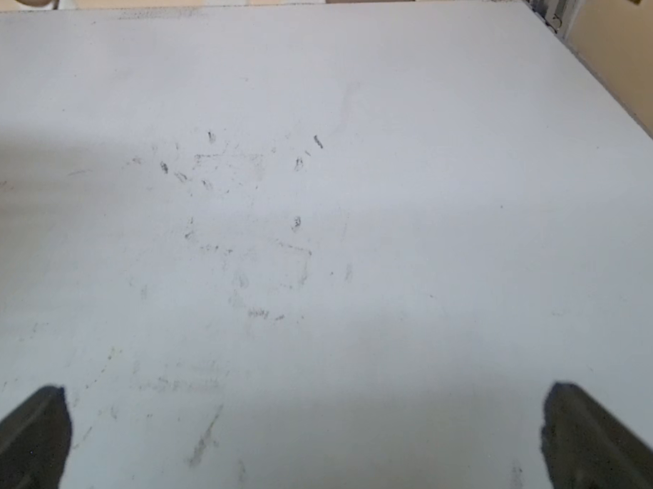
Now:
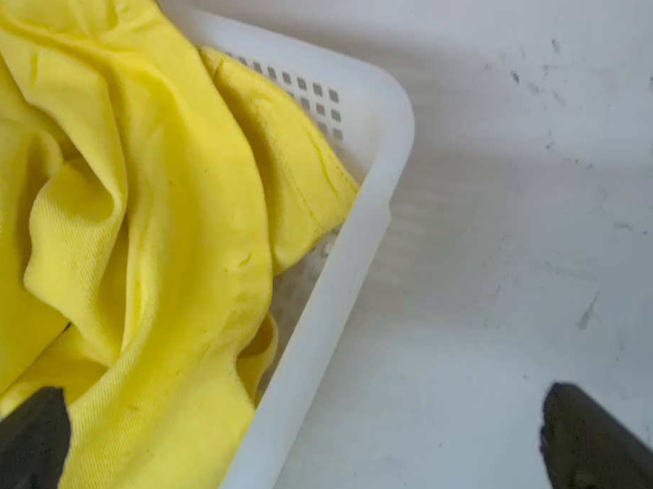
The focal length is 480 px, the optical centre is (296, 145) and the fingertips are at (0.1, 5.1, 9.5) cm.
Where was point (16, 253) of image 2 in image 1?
out of view
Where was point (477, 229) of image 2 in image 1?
[80, 347]
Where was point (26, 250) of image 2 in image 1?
out of view
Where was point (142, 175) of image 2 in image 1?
out of view
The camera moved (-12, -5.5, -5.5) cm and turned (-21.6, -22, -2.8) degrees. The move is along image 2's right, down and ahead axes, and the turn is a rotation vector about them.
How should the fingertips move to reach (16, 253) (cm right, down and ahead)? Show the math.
Match in image 1: out of view, so can't triangulate
Depth ≈ 25.0 cm
Right of the camera ≈ -14.7 cm
Down from the camera ≈ 5.3 cm
Offset = (right, down, depth) - fingertips = (-14.7, 5.3, 25.0) - (0.1, 5.1, 9.5) = (-14.8, 0.2, 15.5) cm
If I closed now, would that point be between the fingertips? no
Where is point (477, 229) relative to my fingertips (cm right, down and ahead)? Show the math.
Match in image 1: (80, 347)
Lens distortion: small
Without the rotation = (80, 347) rotated by (21.6, 22, 2.8) degrees = (283, 140)
Shift in x = 283 - 477 = -194 px
Pixels from centre = 283 - 296 = -13 px
Depth = (focal length * move right - pixels from centre * move ahead) / shift = (480 * (-12) - (-13) * (-5.5)) / (-194) = (-5760 - 71.5) / (-194) = -5831.5 / (-194) = 30.1 cm
Right of the camera ≈ 11.4 cm
Down from the camera ≈ 4.9 cm
Offset = (right, down, depth) - fingertips = (11.4, 4.9, 30.1) - (0.1, 5.1, 9.5) = (11.3, -0.2, 20.6) cm
If I closed now, would that point be between the fingertips? no
